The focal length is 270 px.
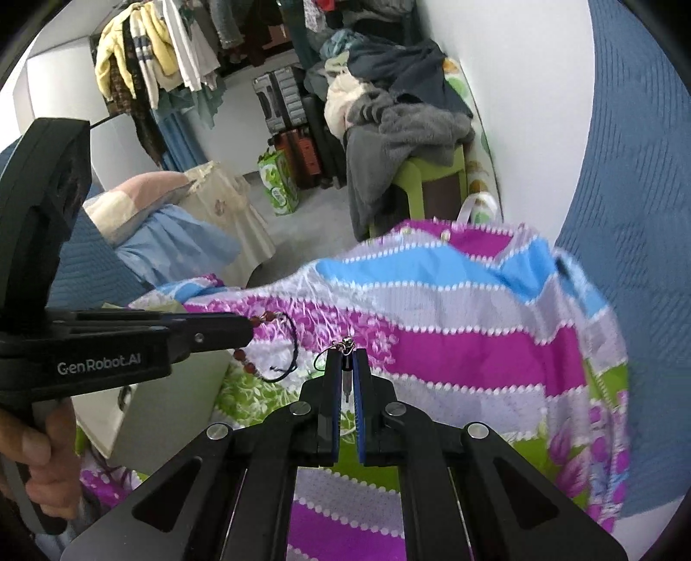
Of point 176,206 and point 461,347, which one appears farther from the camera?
point 176,206

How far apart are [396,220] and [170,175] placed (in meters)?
0.707

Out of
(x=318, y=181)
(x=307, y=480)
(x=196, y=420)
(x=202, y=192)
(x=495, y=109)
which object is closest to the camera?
(x=307, y=480)

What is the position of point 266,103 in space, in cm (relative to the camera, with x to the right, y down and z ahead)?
(-45.8, -110.0, 125.5)

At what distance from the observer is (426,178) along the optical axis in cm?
60.1

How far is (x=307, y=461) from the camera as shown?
0.067 metres

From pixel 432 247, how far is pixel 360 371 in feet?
0.890

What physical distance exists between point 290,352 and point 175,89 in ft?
6.316

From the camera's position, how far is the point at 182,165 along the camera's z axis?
6.464ft

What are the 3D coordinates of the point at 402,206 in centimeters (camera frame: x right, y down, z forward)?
(19.1, -26.7, 81.8)

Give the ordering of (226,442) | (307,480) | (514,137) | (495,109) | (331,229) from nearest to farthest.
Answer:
(226,442)
(307,480)
(514,137)
(495,109)
(331,229)

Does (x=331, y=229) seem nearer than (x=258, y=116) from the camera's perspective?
Yes

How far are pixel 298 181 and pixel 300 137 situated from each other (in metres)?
0.311

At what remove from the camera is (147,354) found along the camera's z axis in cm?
6.4

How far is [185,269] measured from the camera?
57.3cm

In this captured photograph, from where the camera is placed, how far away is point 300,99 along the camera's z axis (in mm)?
1241

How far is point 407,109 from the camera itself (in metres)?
0.555

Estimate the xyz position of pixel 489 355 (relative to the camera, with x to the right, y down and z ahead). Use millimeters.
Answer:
(150, 69, 236)

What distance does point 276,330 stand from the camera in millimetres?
316

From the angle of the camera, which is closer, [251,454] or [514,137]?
[251,454]

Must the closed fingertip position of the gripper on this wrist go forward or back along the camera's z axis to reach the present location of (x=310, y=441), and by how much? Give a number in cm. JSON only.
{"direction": "back", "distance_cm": 5.9}

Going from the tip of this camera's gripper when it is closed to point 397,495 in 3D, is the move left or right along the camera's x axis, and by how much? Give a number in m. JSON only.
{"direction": "right", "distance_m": 0.043}

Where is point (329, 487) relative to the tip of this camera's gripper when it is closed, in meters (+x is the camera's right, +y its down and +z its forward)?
(-0.013, 0.138, 0.054)

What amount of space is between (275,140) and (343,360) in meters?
1.681

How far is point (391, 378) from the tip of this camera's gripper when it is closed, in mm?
137

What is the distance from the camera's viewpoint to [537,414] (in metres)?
0.168

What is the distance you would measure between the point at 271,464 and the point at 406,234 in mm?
344
